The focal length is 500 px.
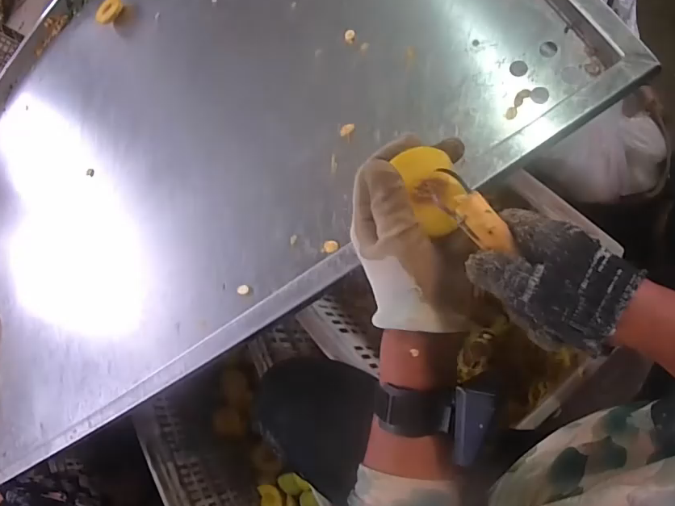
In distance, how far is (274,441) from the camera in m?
0.512

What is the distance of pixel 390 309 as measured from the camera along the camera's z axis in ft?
1.083

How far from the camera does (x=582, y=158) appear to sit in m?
0.547

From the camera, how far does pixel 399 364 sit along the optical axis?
339 millimetres

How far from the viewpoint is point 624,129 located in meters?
0.527

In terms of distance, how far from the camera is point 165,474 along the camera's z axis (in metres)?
0.787

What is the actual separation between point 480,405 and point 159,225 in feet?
1.744

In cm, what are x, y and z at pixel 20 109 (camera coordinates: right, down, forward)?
(-82.0, -32.7, 103.3)

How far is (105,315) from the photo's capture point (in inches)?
28.40

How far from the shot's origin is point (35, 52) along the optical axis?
104.4 centimetres

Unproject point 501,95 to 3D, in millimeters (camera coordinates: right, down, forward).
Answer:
(163, -159, 462)

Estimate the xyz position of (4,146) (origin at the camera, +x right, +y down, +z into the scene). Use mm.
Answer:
(-861, -236, 1033)

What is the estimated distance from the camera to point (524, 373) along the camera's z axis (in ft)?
1.918
